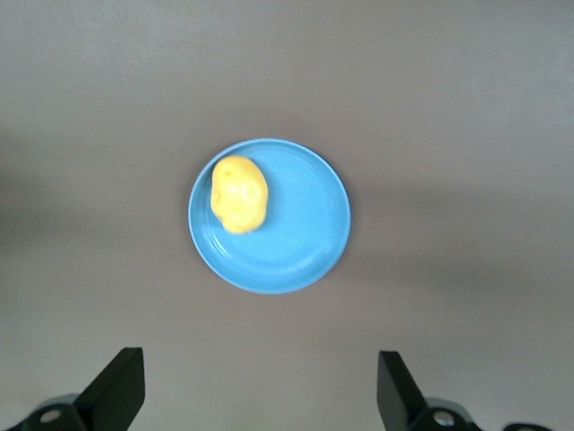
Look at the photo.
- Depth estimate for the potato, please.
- 45.3 centimetres
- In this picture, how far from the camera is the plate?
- 51.8 centimetres
